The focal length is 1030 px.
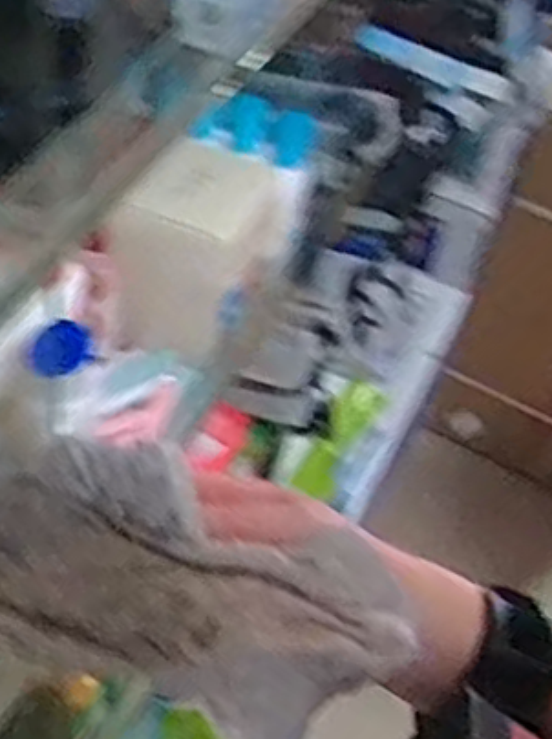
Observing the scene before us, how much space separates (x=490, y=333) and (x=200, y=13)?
1386 millimetres

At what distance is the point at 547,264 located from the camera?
5.425ft

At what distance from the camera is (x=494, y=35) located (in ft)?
4.234

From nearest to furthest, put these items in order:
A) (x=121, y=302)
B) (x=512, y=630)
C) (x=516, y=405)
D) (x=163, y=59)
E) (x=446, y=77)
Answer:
(x=512, y=630) < (x=163, y=59) < (x=121, y=302) < (x=446, y=77) < (x=516, y=405)

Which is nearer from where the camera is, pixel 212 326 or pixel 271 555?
pixel 271 555

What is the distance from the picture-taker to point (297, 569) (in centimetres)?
35.8

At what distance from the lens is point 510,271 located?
1.674m

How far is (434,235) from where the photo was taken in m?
1.593

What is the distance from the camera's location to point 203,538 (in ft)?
1.160

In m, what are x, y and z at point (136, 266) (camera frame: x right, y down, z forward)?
(-0.085, -0.063, 0.628)

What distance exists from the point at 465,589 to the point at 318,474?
22.29 inches

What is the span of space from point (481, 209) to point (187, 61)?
1.113m

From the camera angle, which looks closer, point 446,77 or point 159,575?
point 159,575

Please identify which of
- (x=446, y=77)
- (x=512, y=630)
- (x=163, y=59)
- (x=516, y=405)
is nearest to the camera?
(x=512, y=630)

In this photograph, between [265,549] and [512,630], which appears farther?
[512,630]

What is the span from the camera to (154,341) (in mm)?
654

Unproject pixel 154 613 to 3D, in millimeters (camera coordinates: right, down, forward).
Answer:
(-40, 80, 333)

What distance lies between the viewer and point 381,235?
1114 millimetres

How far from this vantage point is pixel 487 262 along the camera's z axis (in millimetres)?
1657

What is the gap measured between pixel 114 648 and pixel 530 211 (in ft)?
4.411

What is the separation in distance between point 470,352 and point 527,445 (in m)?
0.263

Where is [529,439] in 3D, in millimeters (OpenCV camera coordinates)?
(473, 133, 1963)

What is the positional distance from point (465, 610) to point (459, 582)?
0.014 metres
